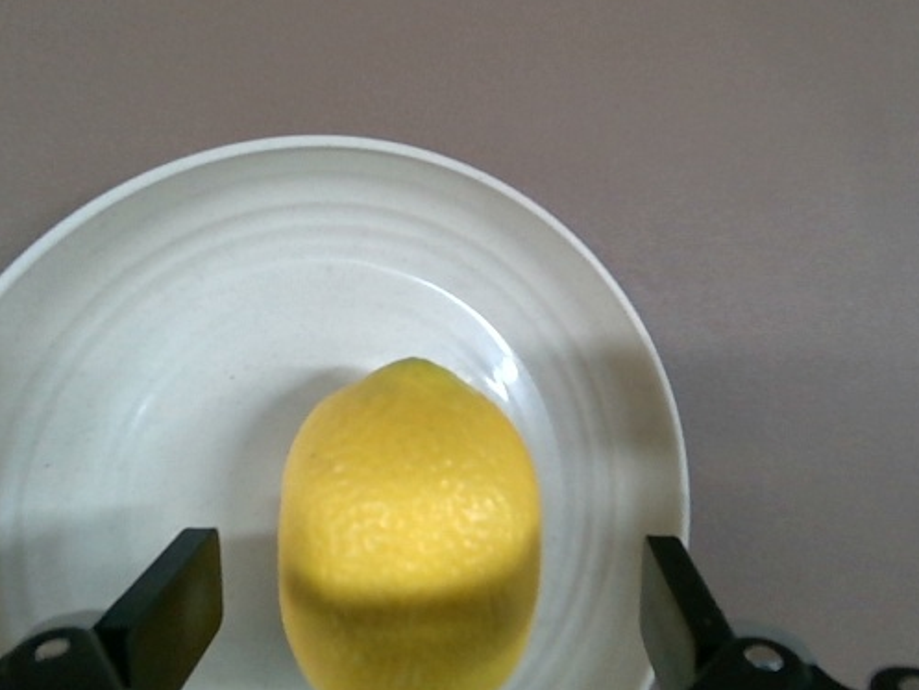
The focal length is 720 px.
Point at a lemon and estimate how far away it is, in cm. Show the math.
Pixel: (411, 504)
Edges: (278, 544), (539, 544)
Apparent size = 539 - 278 = 261 px
Real size ~ 5.5 cm
Distance = focal length * real size / apparent size = 720 * 5.5 / 261 = 15.2 cm
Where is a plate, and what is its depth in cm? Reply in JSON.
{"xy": [115, 402], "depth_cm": 17.7}
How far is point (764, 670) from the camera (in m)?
0.101
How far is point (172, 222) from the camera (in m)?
0.179
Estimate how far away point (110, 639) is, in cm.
11.3
